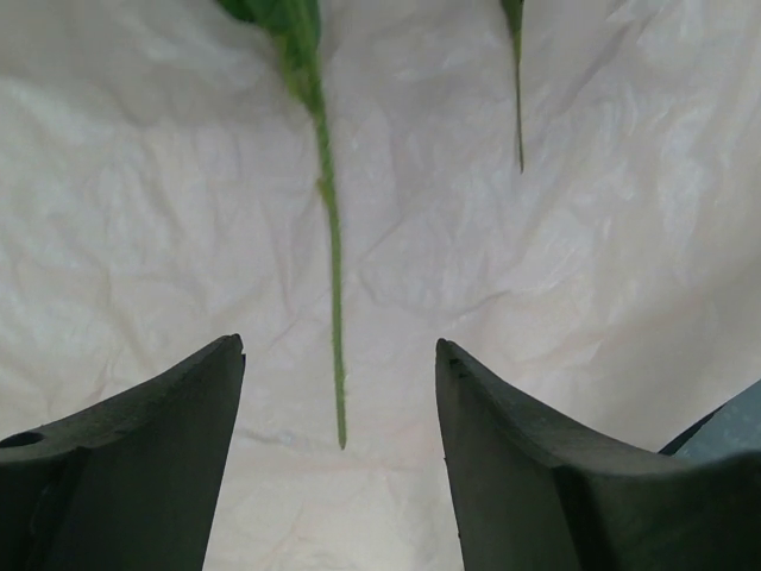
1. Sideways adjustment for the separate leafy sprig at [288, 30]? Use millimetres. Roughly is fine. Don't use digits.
left twenty-six millimetres
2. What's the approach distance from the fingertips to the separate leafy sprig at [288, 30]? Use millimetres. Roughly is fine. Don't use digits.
one hundred forty-two millimetres
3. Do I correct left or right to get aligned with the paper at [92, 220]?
left
